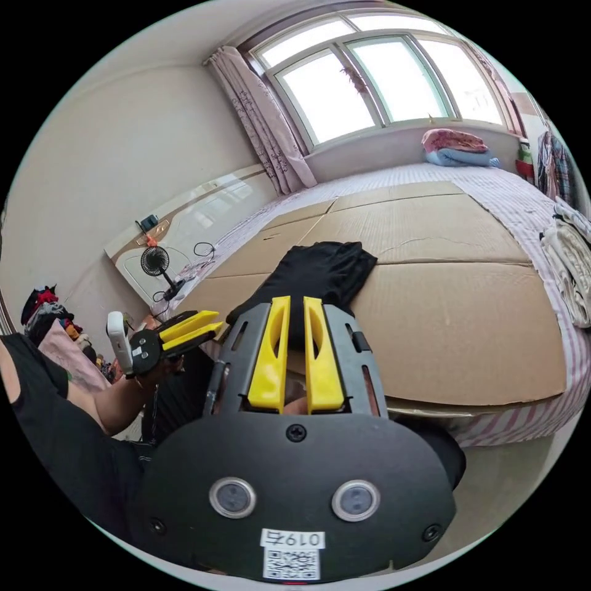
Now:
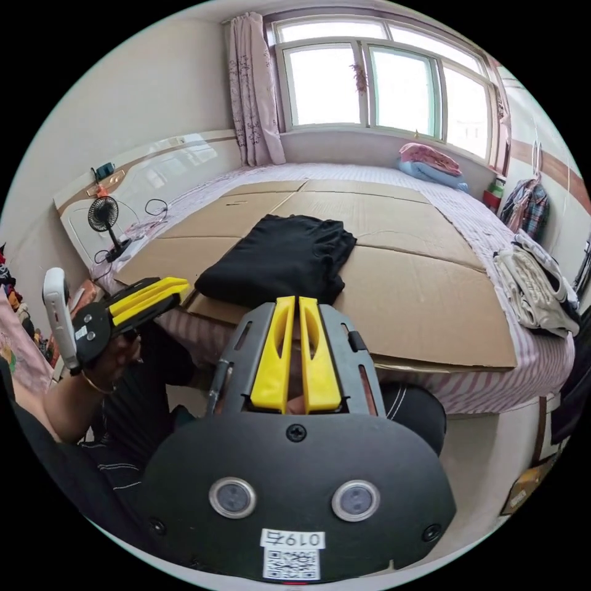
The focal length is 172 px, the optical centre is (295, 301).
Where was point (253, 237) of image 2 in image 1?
[279, 272]
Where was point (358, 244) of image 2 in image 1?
[379, 263]
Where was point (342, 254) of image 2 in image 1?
[356, 281]
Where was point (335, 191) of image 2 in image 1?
[362, 204]
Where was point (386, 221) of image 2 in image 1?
[413, 228]
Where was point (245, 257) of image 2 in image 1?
[267, 295]
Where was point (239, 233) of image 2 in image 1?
[269, 268]
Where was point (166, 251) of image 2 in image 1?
[211, 291]
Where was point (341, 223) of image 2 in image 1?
[359, 243]
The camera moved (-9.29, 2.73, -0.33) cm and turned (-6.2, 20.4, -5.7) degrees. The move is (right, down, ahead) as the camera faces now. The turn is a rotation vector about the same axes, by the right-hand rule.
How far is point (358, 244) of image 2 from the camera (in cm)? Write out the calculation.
Same point in image 1: (379, 263)
Lens distortion: too large to triangulate
Depth ≈ 40.8 cm
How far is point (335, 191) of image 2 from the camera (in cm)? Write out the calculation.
Same point in image 1: (362, 204)
Lens distortion: too large to triangulate
Depth ≈ 75.2 cm
